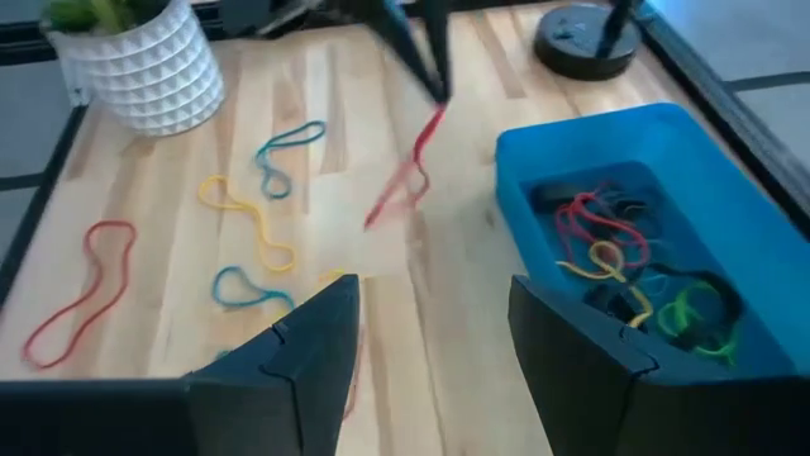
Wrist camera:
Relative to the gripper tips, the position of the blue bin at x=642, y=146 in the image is higher.
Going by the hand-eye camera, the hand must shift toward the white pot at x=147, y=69 up.
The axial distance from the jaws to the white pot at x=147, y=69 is 0.343 m.
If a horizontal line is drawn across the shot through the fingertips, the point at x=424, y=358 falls below it.
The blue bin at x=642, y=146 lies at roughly 0.417 m from the camera.
